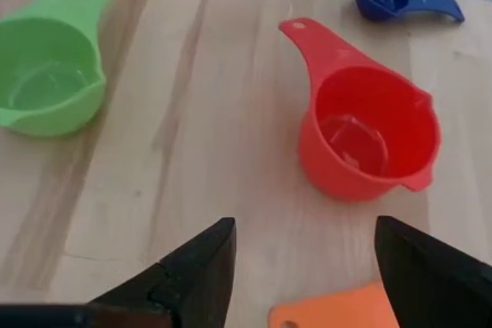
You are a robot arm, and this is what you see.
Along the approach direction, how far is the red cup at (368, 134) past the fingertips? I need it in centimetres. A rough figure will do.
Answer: Approx. 16 cm
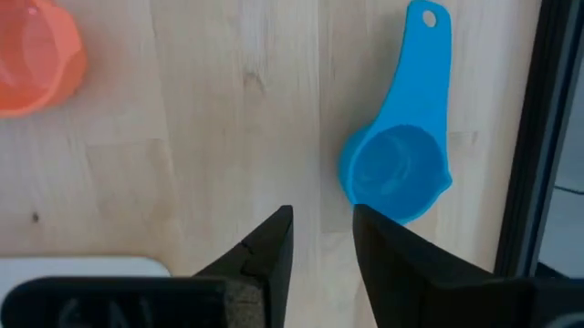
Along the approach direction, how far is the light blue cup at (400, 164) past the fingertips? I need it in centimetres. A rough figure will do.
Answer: Approx. 8 cm
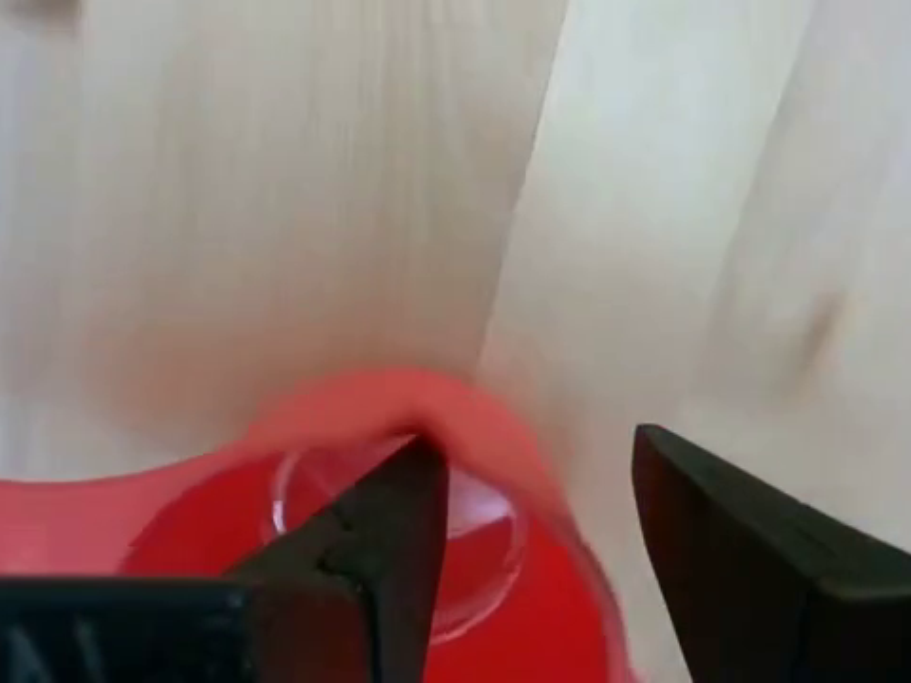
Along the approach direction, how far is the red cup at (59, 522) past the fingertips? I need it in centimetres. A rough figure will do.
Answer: Approx. 3 cm
